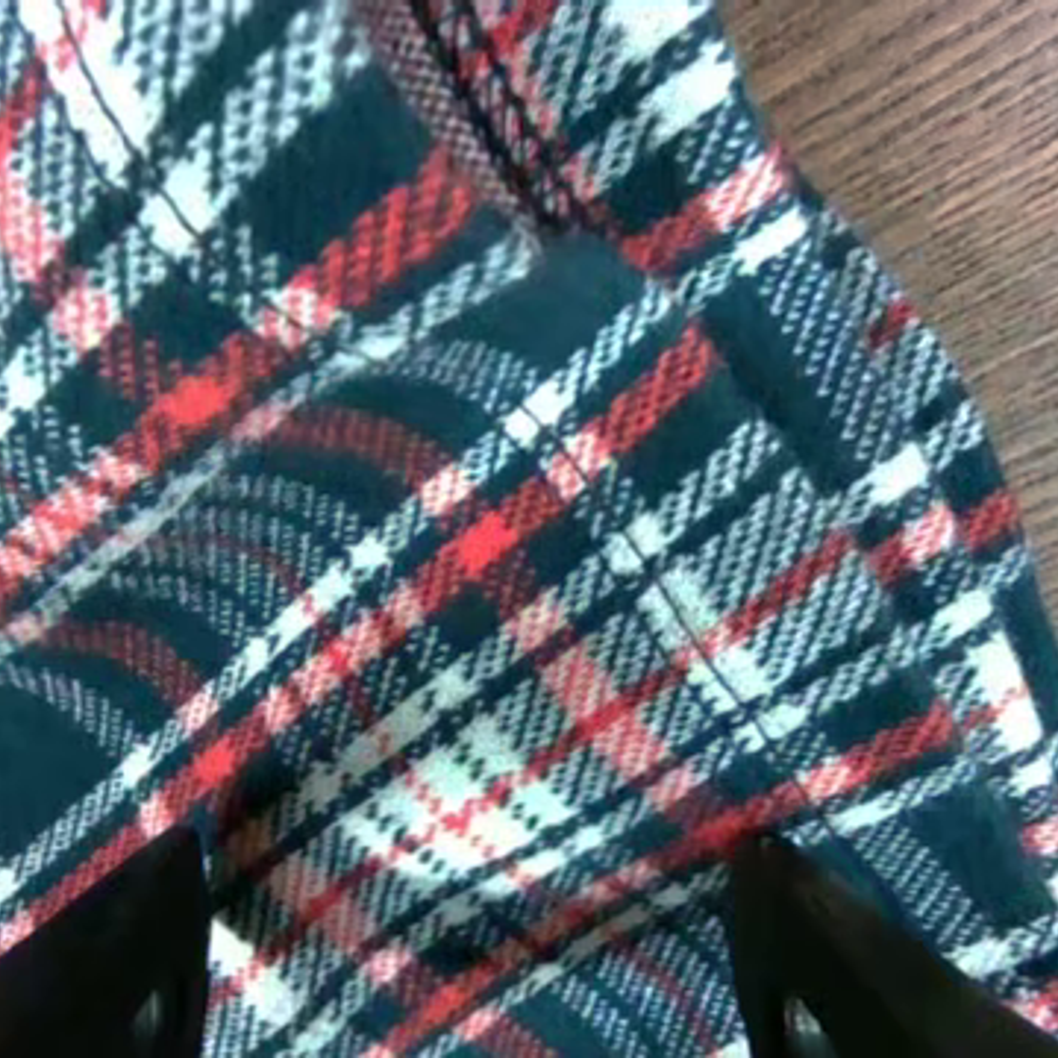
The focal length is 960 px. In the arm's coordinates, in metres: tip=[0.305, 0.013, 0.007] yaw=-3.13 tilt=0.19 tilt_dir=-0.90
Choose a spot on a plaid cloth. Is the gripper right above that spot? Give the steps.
Plaid cloth: pixel (280, 442)
Going straight down, the gripper lands at: (494, 848)
Error right in the picture ≈ -0.021 m
Error up in the picture ≈ 0.042 m
Picture right, in the arm's axes = (cos(yaw), sin(yaw)) = (cos(-3.13), sin(-3.13)) = (-1.000, -0.012)
Picture up, in the arm's axes = (-sin(yaw), cos(yaw)) = (0.012, -1.000)
Move = error right · picture right + error up · picture up = -0.021 · (-1.000, -0.012) + 0.042 · (0.012, -1.000) = (0.022, -0.042) m
New position = tip + move = (0.305, 0.013) + (0.022, -0.042) = (0.327, -0.029) m
Distance to move = √(0.022² + (-0.042)²) = 0.047 m
Lined up (within 0.02 m)? 0.047 ≥ 0.02, so no
